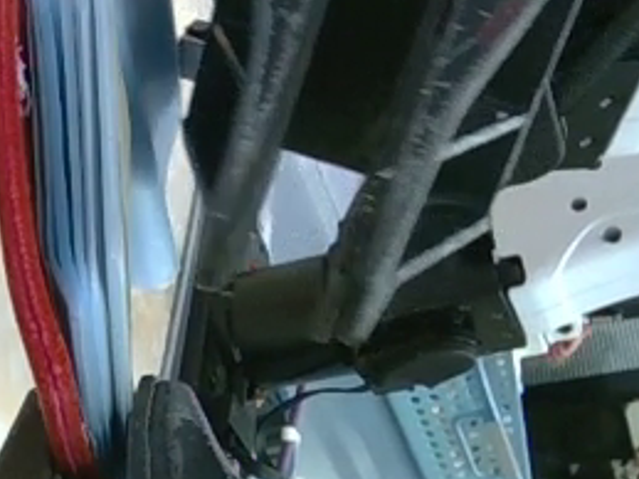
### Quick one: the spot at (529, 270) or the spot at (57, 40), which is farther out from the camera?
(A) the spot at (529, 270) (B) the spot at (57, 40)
A

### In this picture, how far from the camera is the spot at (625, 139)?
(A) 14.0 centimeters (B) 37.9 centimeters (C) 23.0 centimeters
B

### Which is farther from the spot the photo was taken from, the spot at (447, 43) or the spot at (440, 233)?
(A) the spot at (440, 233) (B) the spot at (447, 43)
A

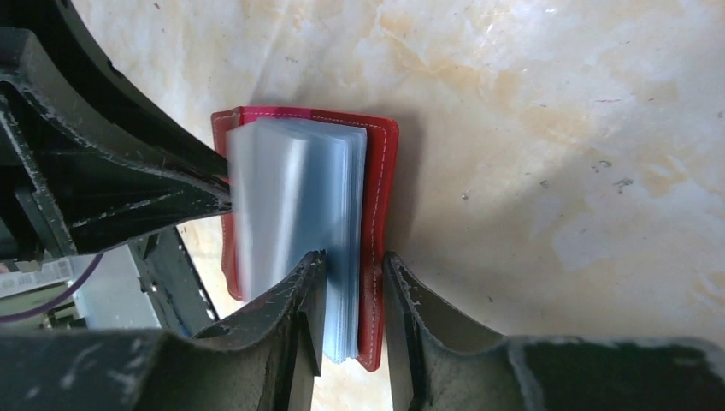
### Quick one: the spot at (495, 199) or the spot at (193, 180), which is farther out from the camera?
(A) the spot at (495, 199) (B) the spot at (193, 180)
B

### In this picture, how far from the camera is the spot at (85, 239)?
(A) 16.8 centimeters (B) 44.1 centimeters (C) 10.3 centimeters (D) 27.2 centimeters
A

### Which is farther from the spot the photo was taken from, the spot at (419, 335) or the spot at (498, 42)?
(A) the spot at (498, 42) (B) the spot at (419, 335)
A

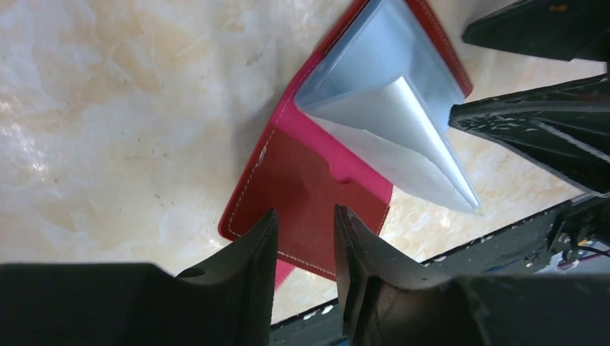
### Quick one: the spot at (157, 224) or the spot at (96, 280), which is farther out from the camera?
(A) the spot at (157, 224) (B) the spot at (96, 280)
A

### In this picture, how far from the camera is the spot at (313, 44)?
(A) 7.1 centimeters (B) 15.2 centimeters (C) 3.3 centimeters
B

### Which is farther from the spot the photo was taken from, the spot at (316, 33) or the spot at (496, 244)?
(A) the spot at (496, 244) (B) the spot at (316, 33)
A

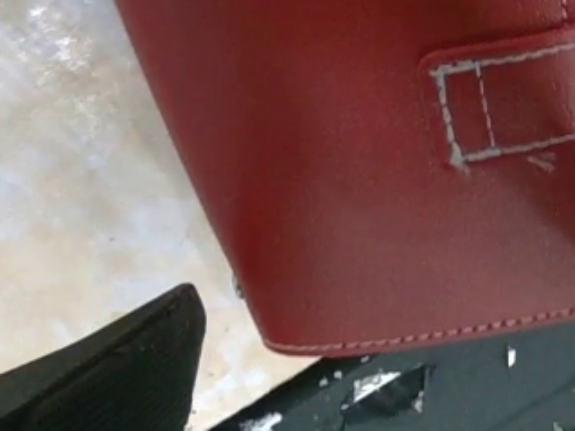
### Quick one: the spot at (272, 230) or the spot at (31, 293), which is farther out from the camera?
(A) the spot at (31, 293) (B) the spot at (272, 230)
A

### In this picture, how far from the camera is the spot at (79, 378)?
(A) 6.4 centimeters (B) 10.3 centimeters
B

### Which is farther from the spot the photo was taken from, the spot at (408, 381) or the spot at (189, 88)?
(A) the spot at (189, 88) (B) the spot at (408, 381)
B

